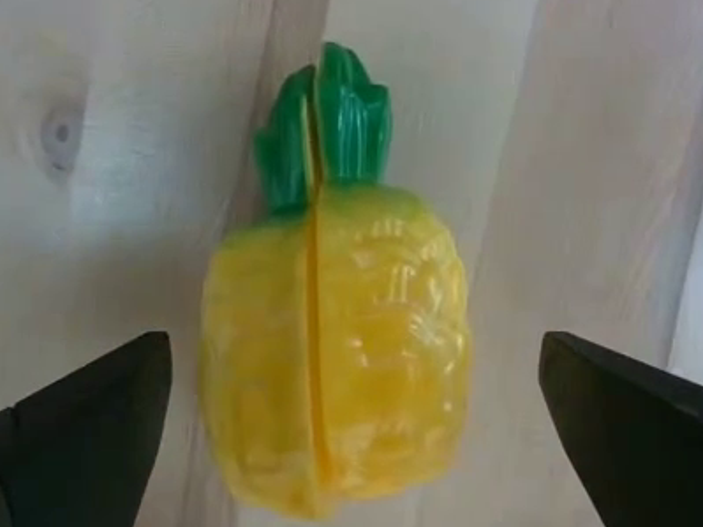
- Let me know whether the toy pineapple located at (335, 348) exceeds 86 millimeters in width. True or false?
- False.
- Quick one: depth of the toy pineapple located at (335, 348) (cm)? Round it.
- 9 centimeters.
